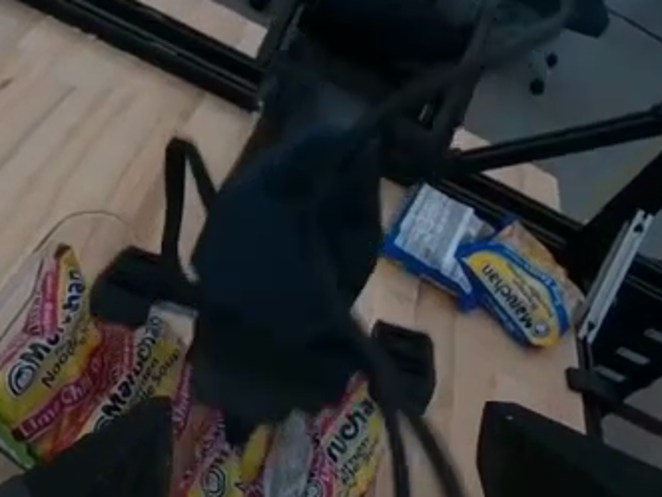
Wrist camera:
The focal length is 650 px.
Q1. Do you know how wide the blue-yellow packet at (523,290) is (mm)?
A1. Looks like 129 mm.

